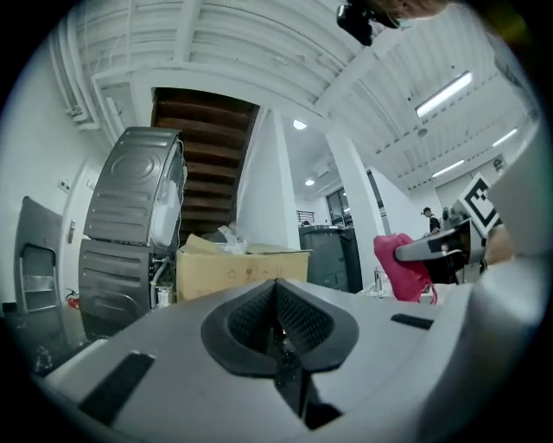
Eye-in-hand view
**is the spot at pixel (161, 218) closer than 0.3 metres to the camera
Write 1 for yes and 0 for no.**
0

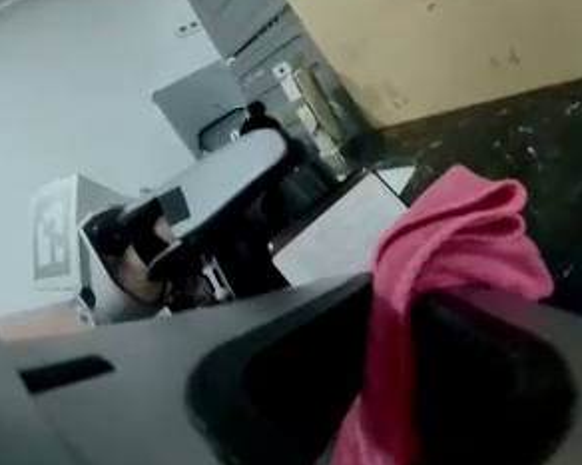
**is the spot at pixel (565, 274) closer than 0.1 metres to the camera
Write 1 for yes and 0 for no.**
0

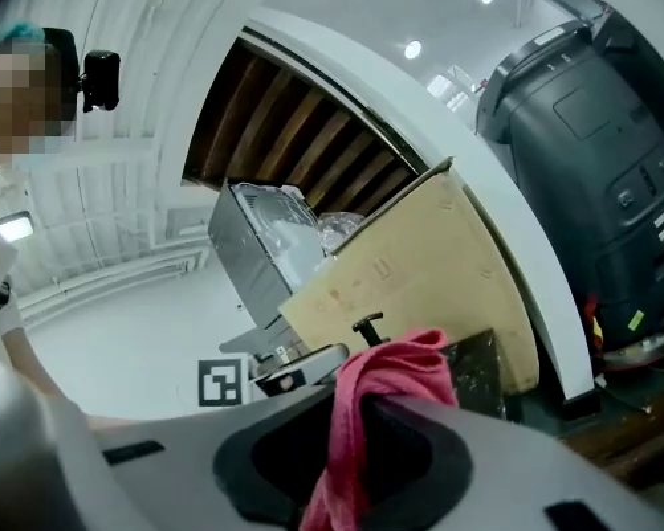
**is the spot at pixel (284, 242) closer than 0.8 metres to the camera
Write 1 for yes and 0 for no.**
0

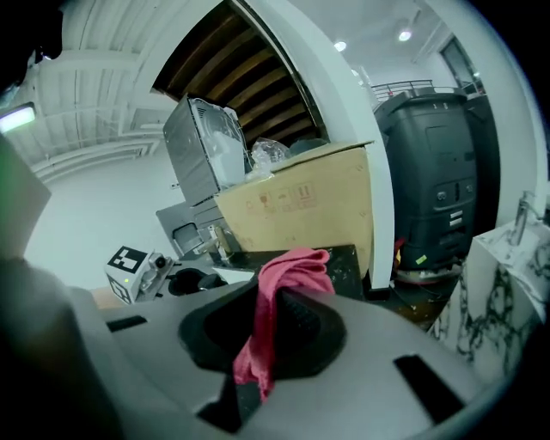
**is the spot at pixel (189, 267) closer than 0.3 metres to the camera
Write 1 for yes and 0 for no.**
1

